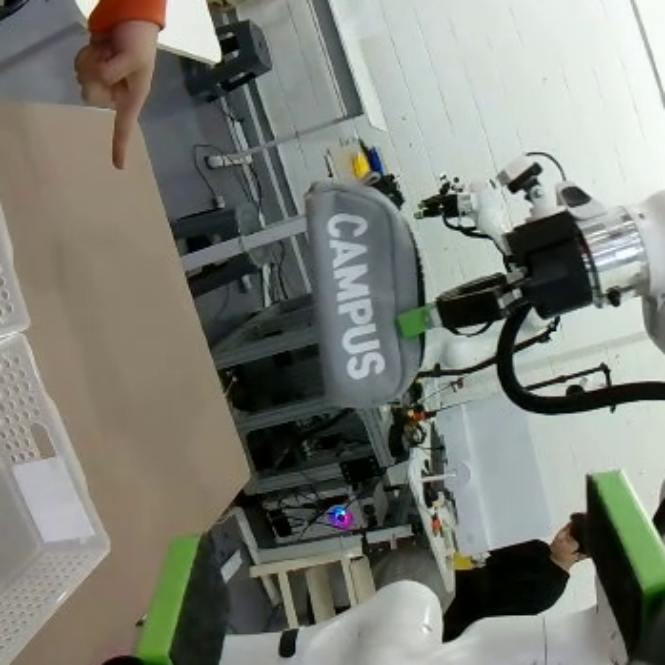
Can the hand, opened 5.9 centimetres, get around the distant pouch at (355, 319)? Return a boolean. false
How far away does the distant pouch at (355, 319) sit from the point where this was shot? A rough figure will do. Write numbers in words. sixty-one centimetres
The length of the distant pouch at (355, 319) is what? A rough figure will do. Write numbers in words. twenty-one centimetres
